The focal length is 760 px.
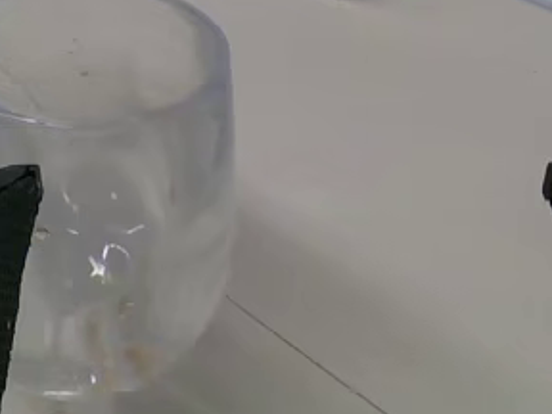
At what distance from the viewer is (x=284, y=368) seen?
1.027ft

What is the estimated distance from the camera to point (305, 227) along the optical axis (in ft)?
1.217

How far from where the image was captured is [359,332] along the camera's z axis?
33.3cm

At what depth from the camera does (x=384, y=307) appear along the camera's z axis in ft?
1.130

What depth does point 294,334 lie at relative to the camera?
0.326m

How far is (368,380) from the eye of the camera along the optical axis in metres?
0.316

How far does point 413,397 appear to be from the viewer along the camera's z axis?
0.314 meters

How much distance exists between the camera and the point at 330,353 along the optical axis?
322 millimetres
